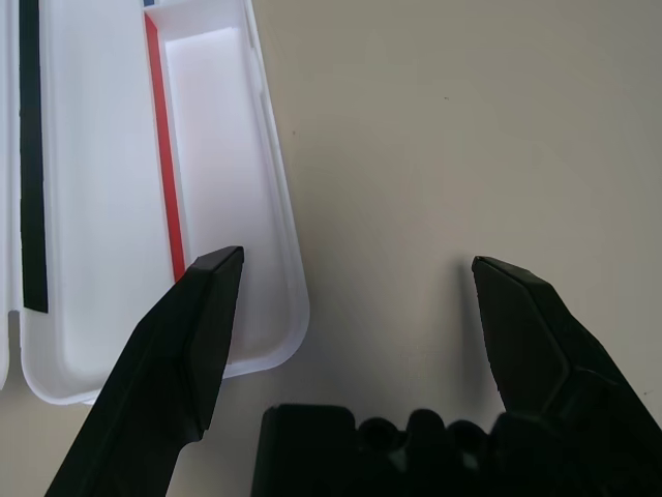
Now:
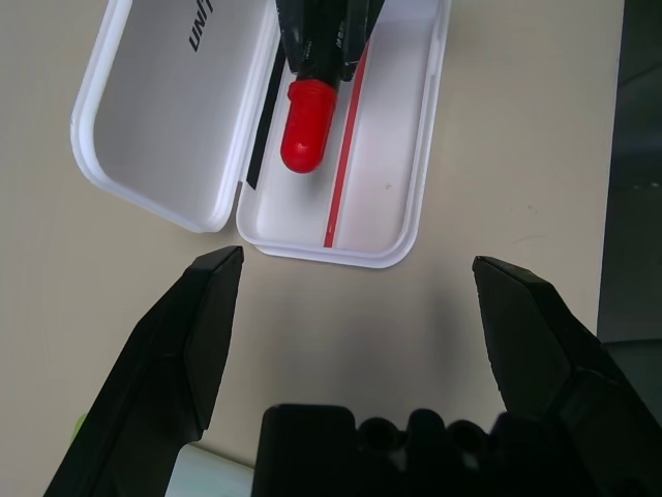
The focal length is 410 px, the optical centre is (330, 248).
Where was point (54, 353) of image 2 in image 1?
out of view
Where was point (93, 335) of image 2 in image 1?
out of view
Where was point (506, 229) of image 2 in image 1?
hidden
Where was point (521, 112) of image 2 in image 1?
[552, 248]
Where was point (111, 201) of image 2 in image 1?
out of view
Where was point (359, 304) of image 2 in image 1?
out of view
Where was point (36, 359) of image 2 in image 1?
out of view
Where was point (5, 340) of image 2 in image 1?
out of view
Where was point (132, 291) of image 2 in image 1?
out of view
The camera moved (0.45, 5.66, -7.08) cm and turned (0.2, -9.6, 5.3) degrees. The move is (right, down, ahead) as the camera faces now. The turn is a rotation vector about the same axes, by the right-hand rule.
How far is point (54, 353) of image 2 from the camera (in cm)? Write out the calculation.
Match in image 1: out of view, so can't triangulate
Estimated depth ≈ 22.6 cm
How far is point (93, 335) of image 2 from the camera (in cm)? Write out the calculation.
Match in image 1: out of view, so can't triangulate
Estimated depth ≈ 22.2 cm
